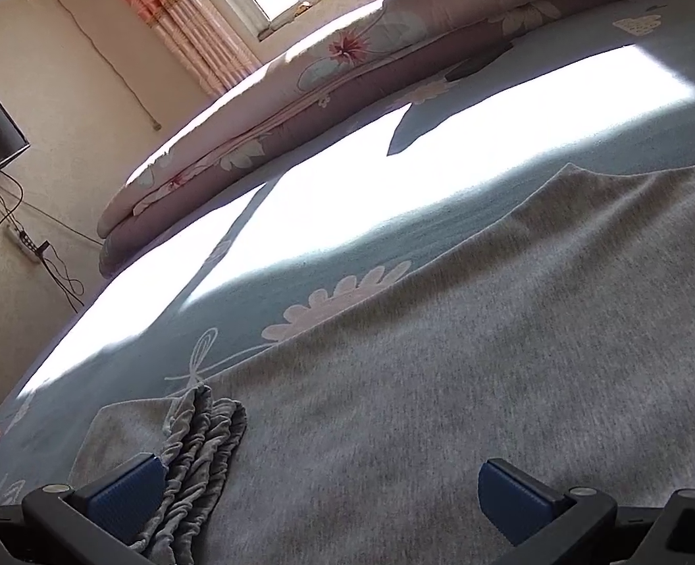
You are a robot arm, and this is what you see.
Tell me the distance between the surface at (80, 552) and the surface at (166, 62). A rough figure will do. 301 cm
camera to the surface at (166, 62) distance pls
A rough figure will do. 255 cm
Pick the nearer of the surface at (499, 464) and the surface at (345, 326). The surface at (499, 464)
